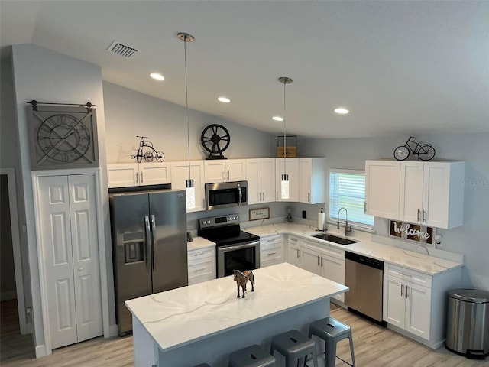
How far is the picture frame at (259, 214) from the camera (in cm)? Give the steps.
Opposite edges: (249, 215), (270, 212)
True size ~ 37.3 cm
Size in the image = sqrt((270 - 249)**2 + (215 - 212)**2) = 21 px
Focal length ~ 360 px
Depth = focal length * true size / size in the image = 360 * 37.3 / 21 = 639.4 cm
